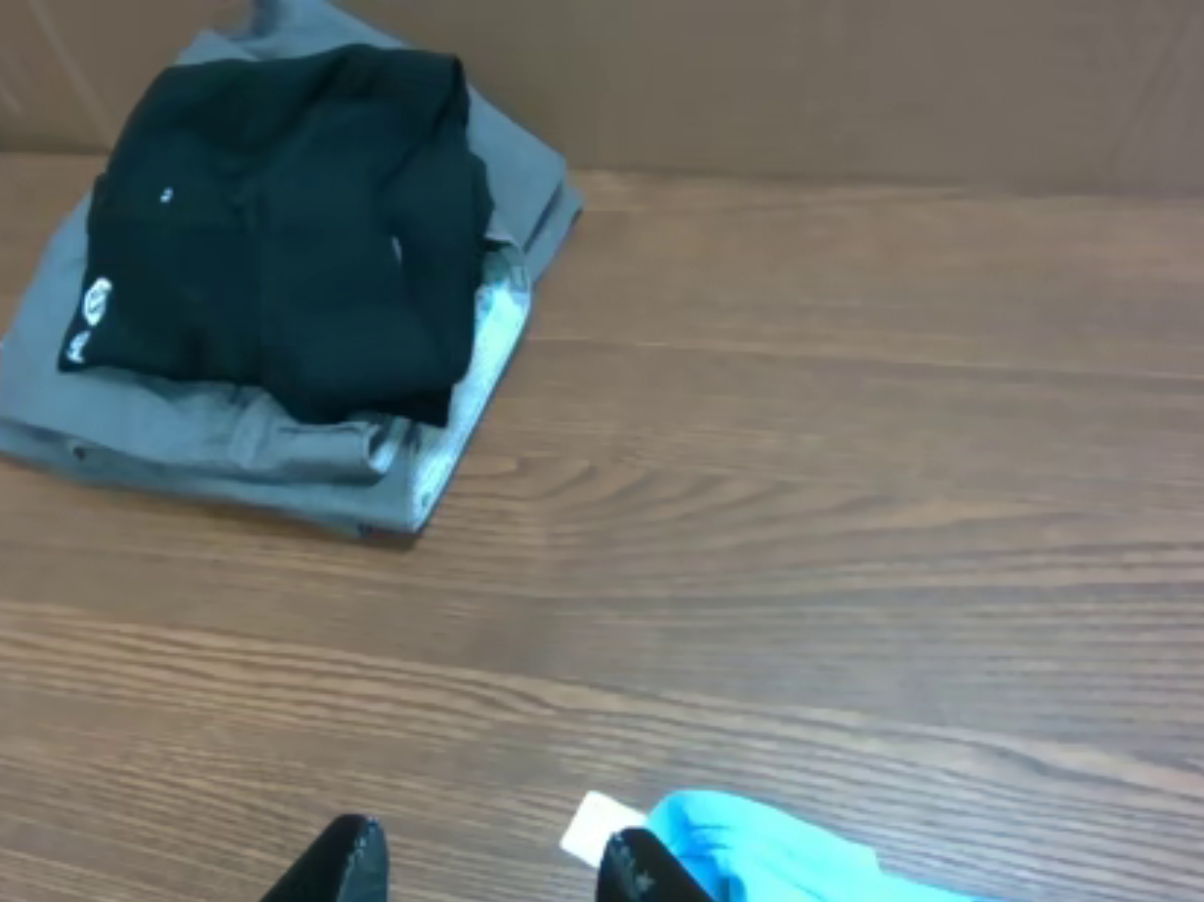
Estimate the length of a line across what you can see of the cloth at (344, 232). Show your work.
Actual size ≈ 20.2 cm
Edge pixels: (100, 179), (478, 261)
Apparent size = √((478 − 100)² + (261 − 179)²) = 387 px
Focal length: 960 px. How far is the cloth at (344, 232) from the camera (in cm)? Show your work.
Depth = focal length × actual size ÷ apparent size = 960 × 20.2 ÷ 387 = 50.1 cm
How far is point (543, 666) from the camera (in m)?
0.421
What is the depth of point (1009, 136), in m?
0.558
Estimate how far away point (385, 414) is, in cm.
45.9
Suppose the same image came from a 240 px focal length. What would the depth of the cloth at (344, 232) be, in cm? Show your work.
Depth = focal length × actual size ÷ apparent size = 240 × 20.2 ÷ 387 = 12.5 cm
